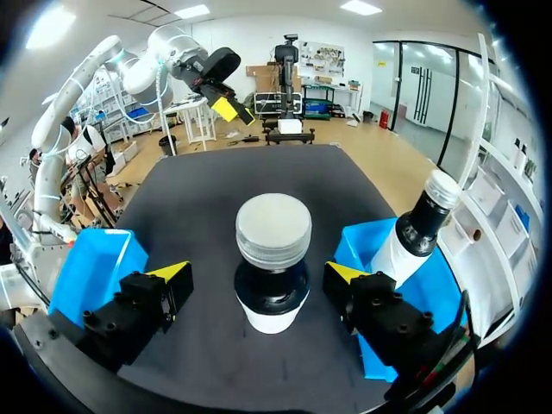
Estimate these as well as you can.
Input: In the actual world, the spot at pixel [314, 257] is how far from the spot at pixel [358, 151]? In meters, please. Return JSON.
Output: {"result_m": 2.53}
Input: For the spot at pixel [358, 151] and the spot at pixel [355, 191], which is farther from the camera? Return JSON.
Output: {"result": "spot at pixel [358, 151]"}
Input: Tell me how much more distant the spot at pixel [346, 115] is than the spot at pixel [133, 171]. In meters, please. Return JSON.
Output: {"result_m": 1.54}
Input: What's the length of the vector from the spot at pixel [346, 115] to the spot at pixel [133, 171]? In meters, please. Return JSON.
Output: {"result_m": 4.42}
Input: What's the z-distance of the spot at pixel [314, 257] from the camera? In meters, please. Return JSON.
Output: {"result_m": 0.29}
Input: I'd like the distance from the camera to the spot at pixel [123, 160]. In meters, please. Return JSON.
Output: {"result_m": 2.19}
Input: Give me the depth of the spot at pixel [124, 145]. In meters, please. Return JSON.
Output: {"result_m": 2.40}
